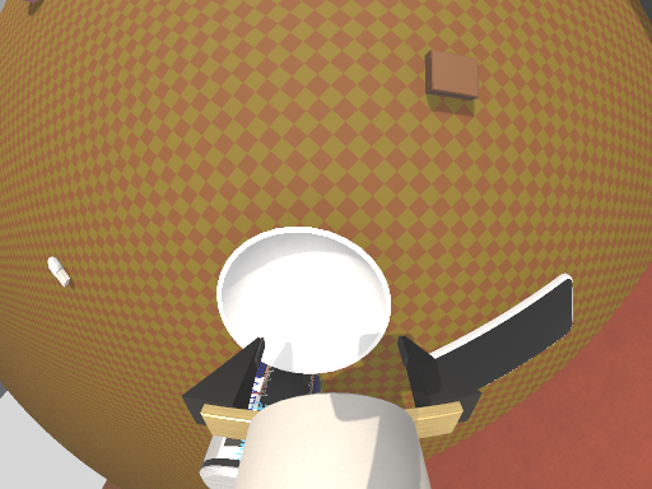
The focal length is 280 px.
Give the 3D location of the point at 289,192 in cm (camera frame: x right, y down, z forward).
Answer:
(-2.2, -3.1, 16.3)

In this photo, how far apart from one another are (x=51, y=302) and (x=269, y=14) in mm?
382

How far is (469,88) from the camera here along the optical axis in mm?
124

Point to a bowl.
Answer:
[304,299]

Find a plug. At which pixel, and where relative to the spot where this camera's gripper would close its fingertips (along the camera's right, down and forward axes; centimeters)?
(59, 270), offset (-27.5, -2.7, 4.3)

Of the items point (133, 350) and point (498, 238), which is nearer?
point (498, 238)

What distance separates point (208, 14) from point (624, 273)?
1.471ft

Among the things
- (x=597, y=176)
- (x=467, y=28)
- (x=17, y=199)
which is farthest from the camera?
(x=17, y=199)

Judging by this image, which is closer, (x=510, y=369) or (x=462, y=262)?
(x=462, y=262)

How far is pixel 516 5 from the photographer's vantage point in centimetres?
10.7

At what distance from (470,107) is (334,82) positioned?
85mm

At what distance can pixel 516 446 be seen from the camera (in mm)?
318

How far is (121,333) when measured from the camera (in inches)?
8.48

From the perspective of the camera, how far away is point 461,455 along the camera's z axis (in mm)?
393

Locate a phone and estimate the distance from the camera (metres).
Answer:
[512, 335], 0.188 metres

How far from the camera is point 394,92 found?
140 millimetres

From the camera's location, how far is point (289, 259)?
0.174 meters

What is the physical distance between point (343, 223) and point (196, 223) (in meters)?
0.098

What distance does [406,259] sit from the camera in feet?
0.577

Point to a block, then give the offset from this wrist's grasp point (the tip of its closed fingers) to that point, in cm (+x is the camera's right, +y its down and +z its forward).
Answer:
[451,75], offset (6.7, -14.7, -2.0)

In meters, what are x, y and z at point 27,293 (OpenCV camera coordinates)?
(-0.418, 0.069, 0.215)
